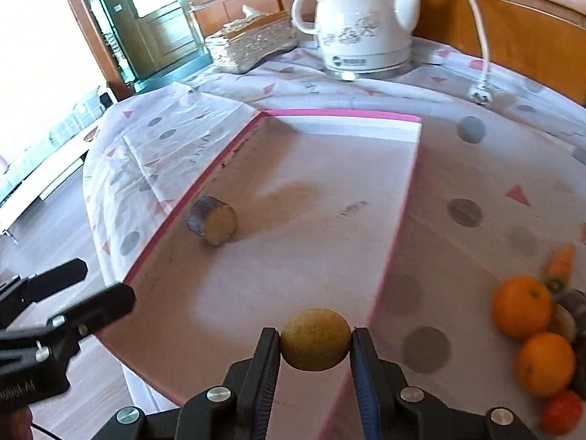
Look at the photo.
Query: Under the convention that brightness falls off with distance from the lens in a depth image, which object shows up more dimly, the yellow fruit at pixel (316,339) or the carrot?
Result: the carrot
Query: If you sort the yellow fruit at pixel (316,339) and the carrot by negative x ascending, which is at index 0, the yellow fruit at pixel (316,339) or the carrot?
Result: the carrot
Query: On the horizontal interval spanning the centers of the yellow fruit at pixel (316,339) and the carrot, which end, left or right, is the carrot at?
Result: right
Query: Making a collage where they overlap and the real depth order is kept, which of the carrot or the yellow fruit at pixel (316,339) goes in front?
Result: the yellow fruit
